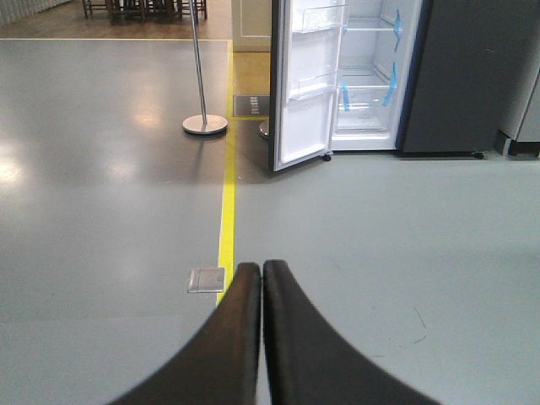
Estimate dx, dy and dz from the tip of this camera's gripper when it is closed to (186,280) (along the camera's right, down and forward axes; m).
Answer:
(-0.265, 0.313, 1.382)

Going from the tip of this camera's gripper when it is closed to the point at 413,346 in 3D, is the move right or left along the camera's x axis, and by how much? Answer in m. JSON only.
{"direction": "right", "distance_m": 0.424}

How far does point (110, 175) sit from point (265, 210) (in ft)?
2.814

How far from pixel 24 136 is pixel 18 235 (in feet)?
3.396

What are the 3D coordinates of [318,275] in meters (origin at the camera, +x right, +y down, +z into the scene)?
(0.215, 0.332, 1.533)

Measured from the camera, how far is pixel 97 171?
2041 millimetres

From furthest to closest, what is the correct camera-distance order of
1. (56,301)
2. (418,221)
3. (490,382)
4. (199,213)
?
(199,213), (418,221), (56,301), (490,382)

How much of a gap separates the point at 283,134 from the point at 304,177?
0.258 m

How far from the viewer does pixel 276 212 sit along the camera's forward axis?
6.191 feet

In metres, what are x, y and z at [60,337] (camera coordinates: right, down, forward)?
(-0.566, 0.432, 1.196)

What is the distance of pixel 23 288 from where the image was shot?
136.2 centimetres

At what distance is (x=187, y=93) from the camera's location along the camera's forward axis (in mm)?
3073

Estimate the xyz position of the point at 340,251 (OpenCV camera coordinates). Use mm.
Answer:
(319, 261, 1653)

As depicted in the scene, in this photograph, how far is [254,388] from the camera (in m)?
0.071

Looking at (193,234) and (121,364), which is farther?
(193,234)

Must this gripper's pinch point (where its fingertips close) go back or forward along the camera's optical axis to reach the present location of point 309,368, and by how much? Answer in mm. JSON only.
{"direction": "back", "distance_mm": 53}

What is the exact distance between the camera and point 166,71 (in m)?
3.577

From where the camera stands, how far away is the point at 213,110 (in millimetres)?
2839

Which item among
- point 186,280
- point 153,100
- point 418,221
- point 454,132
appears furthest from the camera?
point 153,100

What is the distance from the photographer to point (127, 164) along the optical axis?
228.9cm

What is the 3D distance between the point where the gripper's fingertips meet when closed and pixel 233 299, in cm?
3.8

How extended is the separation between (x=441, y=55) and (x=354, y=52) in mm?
589

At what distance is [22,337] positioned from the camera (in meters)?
1.194

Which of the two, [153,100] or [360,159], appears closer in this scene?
[360,159]

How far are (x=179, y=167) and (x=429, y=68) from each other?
133.8 cm

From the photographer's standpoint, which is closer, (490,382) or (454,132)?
(490,382)

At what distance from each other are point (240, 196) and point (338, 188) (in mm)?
493
